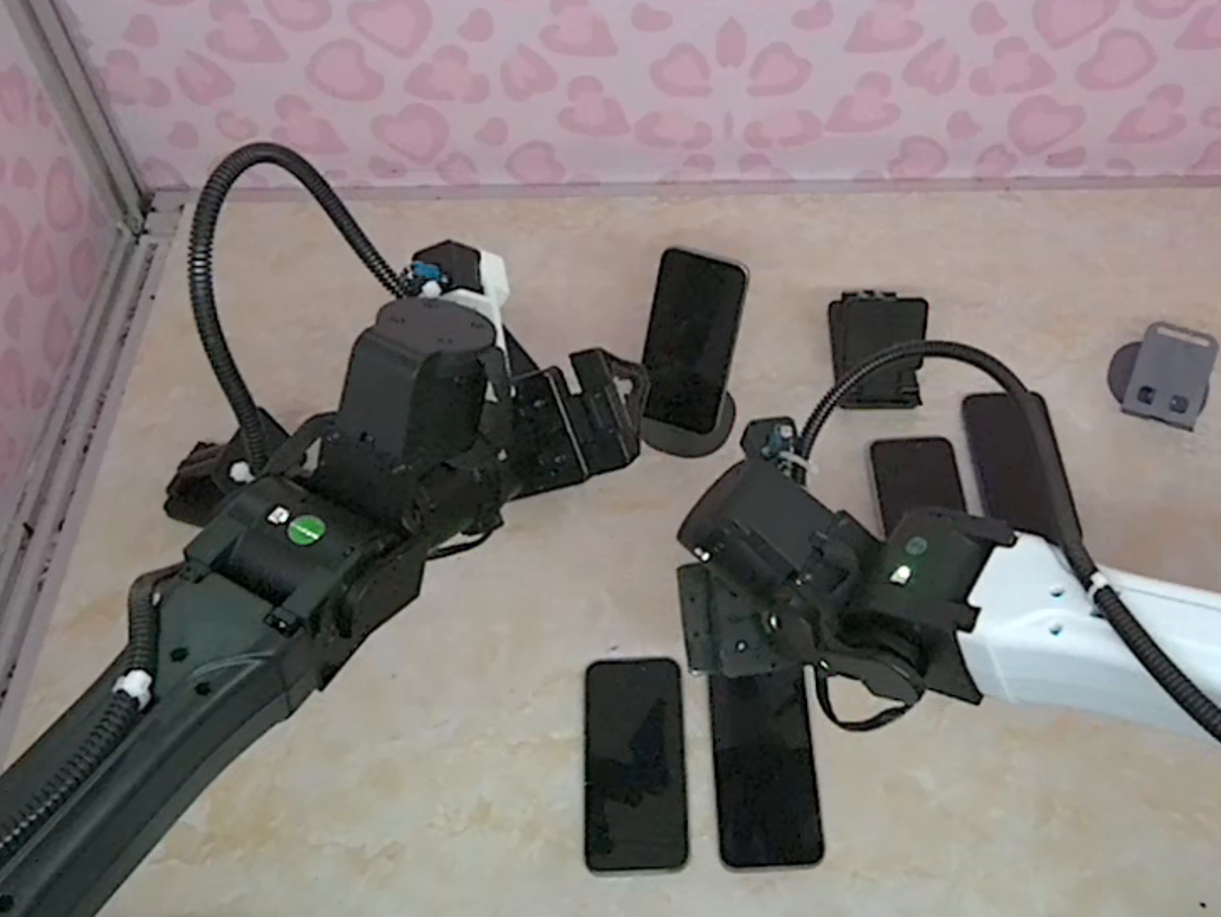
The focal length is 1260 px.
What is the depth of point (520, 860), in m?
0.84
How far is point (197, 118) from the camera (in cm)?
118.9
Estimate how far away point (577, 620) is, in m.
0.95
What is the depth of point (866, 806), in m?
0.86
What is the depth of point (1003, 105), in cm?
120.2
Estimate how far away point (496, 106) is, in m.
1.18
